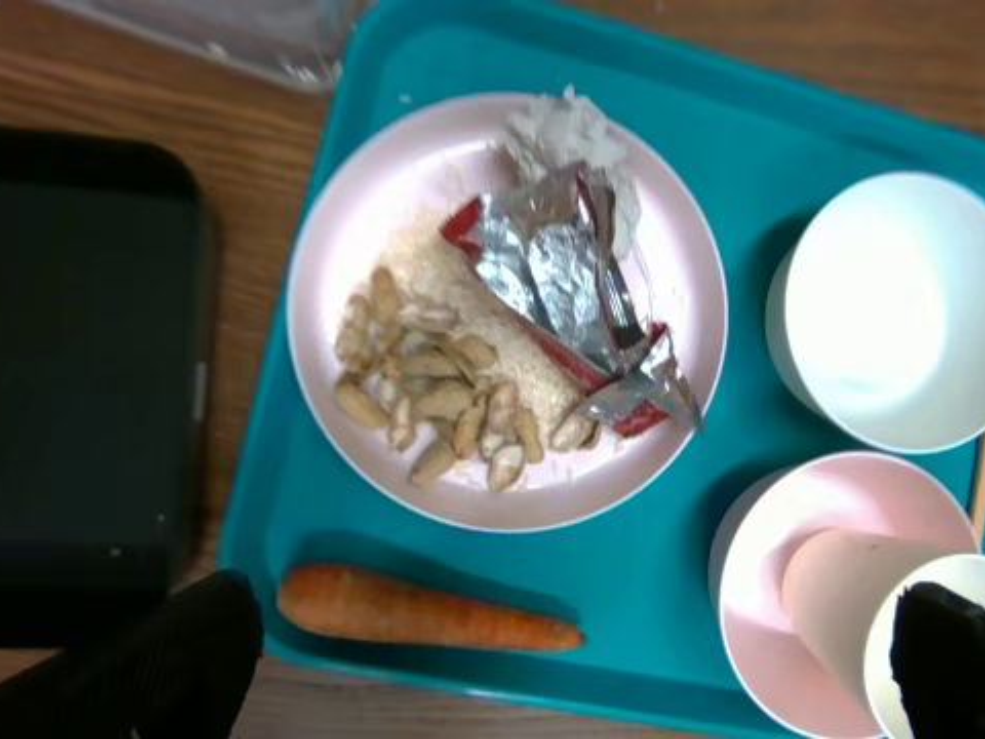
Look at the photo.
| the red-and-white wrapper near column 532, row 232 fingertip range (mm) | 183 |
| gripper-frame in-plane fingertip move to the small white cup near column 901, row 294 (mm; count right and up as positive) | [+159, -38] |
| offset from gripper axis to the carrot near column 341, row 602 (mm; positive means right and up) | [-94, -126] |
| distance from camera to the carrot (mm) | 263 |
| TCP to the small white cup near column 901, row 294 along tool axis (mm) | 239 |
